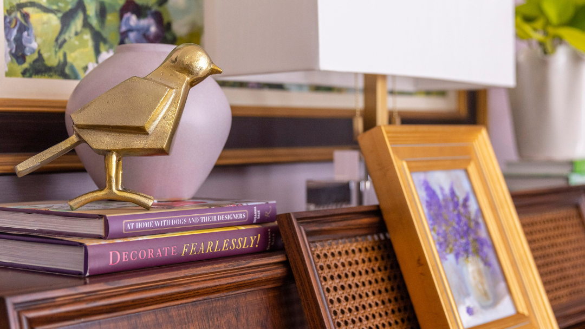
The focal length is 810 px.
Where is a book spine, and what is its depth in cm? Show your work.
Location: (180, 249)
Edge pixels: (86, 261), (279, 236)
Size in pixels = sqrt((279 - 86)^2 + (261 - 236)^2) = 195 px
Actual size ≈ 23.6 cm
Depth = focal length * actual size / size in pixels = 810 * 23.6 / 195 = 98.0 cm
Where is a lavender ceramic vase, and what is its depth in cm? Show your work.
Location: (188, 135)
Edge pixels: (97, 66), (206, 176)
Size in pixels = sqrt((206 - 97)^2 + (176 - 66)^2) = 155 px
Actual size ≈ 21.5 cm
Depth = focal length * actual size / size in pixels = 810 * 21.5 / 155 = 112.4 cm
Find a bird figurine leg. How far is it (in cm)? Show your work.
Location: (112, 188)
Edge pixels: (69, 202), (152, 197)
Size in pixels = sqrt((152 - 69)^2 + (202 - 197)^2) = 83 px
Actual size ≈ 10.4 cm
Depth = focal length * actual size / size in pixels = 810 * 10.4 / 83 = 101.5 cm
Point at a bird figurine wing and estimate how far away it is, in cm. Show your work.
Location: (127, 107)
Edge pixels: (73, 121), (175, 93)
Size in pixels = sqrt((175 - 73)^2 + (121 - 93)^2) = 106 px
Actual size ≈ 12.7 cm
Depth = focal length * actual size / size in pixels = 810 * 12.7 / 106 = 97.0 cm
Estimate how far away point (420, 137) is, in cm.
123.1
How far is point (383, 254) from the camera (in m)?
1.178
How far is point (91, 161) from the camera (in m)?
1.122
